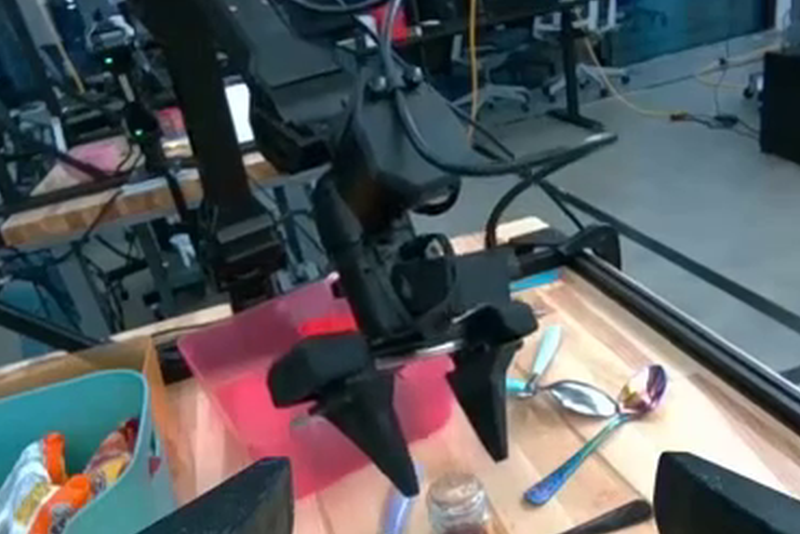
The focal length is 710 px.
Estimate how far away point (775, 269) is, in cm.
254.2
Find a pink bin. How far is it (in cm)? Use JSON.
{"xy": [234, 349], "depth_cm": 74.1}
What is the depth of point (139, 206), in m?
1.623
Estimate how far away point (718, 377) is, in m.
0.595
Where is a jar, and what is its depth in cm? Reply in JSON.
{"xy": [459, 506], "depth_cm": 46.7}
